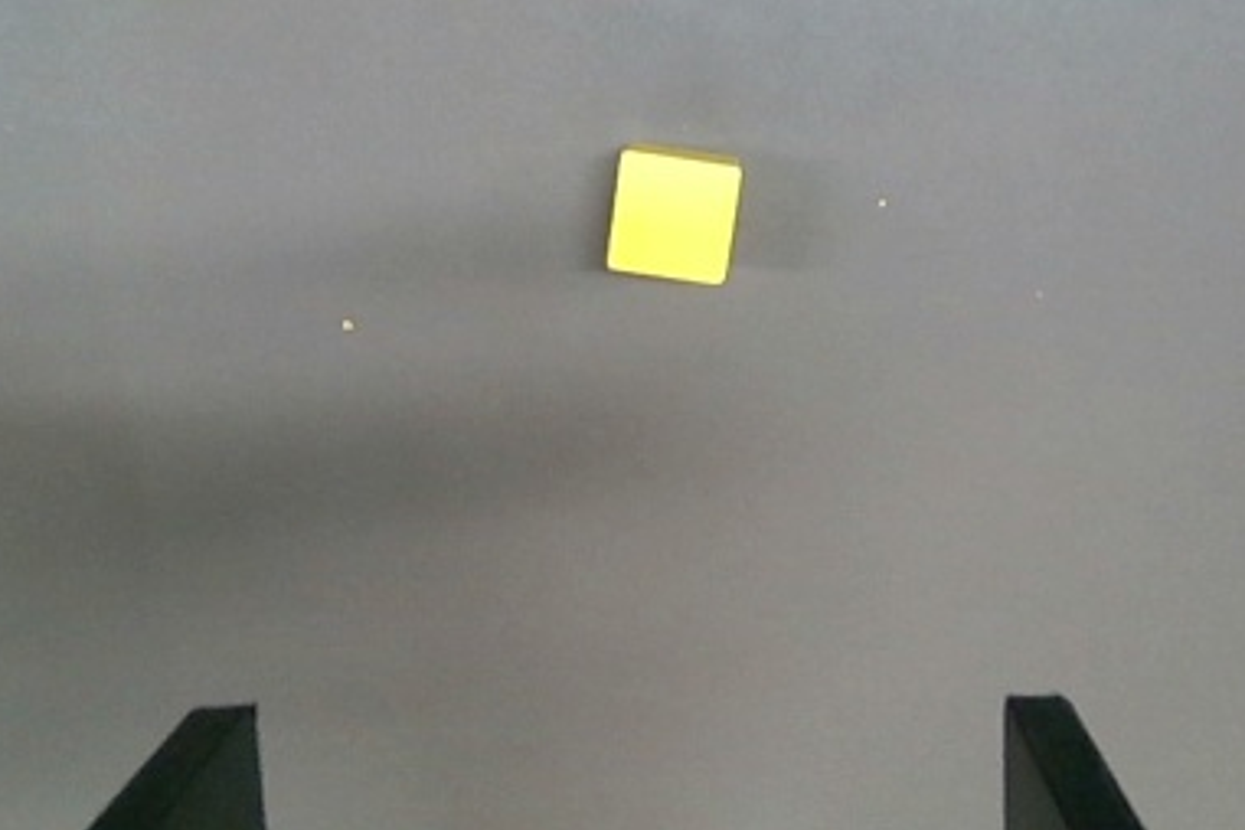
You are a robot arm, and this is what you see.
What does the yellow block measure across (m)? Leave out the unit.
0.050
